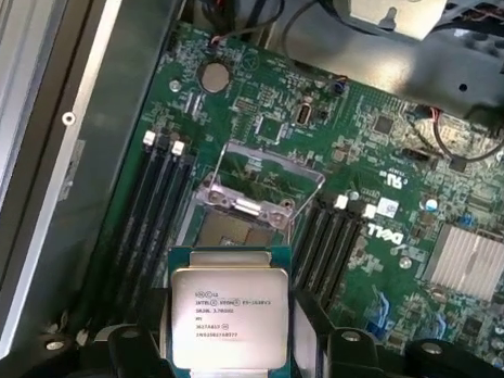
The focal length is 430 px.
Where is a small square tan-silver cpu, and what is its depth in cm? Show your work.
Location: (229, 311)
Endpoints: (230, 268), (230, 368)
Apparent span = 368 - 268 = 100 px
Actual span: about 3.3 cm
Depth = focal length * actual span / apparent span = 430 * 3.3 / 100 = 14.2 cm
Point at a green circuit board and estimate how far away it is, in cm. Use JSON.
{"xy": [365, 138], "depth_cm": 29.5}
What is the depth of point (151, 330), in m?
0.112
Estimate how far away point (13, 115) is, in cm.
32.9
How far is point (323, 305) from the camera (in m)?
0.301
